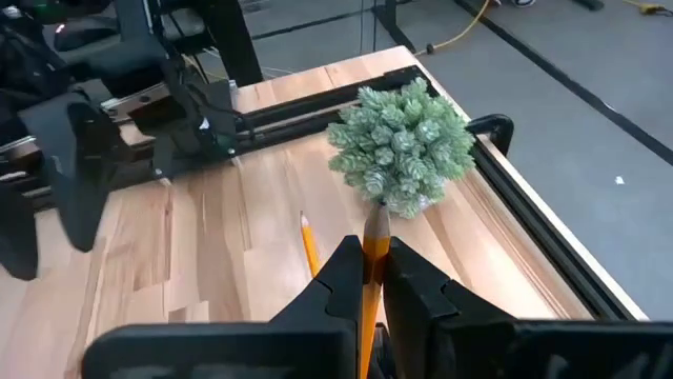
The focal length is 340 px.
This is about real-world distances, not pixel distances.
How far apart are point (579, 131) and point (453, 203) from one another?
152.4cm

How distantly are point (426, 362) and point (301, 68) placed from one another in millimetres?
2229

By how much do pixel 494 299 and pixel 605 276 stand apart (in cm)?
10.8

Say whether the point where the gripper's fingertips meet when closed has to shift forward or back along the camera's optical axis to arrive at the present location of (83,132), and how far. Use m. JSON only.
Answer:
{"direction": "forward", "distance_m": 0.084}

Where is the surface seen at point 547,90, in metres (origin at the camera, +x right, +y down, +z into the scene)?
(1.079, -0.529, 1.788)

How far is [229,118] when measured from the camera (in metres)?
0.533

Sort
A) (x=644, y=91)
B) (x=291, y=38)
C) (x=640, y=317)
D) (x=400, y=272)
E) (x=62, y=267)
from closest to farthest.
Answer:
(x=400, y=272) < (x=640, y=317) < (x=62, y=267) < (x=644, y=91) < (x=291, y=38)

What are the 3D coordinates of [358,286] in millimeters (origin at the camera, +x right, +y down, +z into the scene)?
(3, 20, 71)

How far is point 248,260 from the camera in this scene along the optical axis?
1.304 ft

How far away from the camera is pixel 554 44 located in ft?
6.864

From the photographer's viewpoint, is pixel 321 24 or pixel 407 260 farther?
pixel 321 24

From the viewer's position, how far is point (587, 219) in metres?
1.259

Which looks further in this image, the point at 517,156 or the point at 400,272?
the point at 517,156

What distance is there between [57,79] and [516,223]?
43.1 centimetres

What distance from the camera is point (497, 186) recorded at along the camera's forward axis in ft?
1.391

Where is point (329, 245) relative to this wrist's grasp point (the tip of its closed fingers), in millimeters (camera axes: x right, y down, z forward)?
(-26, 47, 291)

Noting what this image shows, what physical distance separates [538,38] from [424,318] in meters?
2.630

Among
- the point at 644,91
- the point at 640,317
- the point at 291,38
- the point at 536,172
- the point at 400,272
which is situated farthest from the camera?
the point at 291,38

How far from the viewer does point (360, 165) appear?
0.348 m

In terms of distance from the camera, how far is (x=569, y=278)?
1.120 feet

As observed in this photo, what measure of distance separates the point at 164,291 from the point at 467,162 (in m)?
0.363

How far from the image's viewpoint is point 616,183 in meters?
1.350

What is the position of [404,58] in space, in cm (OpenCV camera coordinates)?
(11.5, -24.7, 63.9)

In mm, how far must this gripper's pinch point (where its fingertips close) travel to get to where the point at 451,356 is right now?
58

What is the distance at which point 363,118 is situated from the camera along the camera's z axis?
35.0 cm

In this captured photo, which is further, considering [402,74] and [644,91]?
[644,91]

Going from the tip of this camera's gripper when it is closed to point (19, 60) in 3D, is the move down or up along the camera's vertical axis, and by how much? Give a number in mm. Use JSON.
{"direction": "up", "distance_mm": 90}
